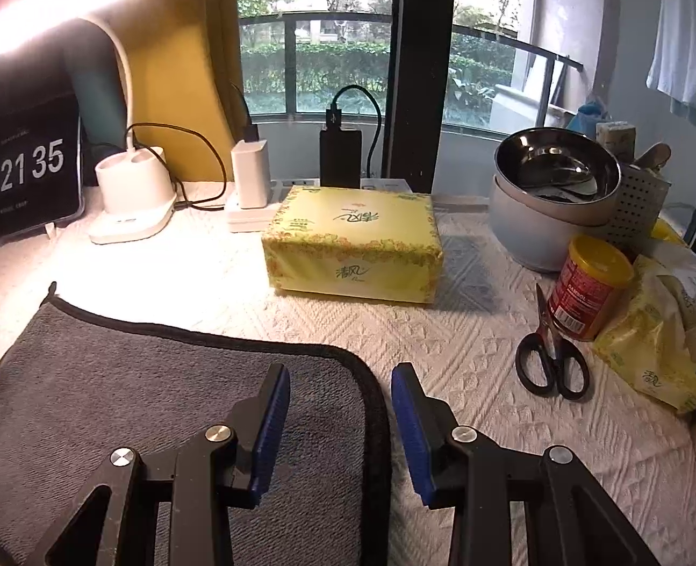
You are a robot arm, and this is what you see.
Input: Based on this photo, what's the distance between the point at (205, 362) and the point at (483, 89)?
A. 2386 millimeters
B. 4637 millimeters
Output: A.
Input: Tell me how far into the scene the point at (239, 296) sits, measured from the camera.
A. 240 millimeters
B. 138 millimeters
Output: A.
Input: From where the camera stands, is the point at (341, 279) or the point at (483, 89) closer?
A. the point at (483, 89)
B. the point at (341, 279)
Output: B.
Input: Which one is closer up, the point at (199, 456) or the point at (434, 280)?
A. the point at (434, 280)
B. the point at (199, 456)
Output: B.
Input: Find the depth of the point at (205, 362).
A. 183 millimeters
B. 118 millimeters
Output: A.
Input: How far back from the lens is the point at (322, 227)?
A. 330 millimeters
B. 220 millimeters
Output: B.
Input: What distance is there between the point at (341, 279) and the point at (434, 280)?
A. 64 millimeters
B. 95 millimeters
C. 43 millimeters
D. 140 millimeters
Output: A.
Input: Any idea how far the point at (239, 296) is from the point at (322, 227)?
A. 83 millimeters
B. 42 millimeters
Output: A.
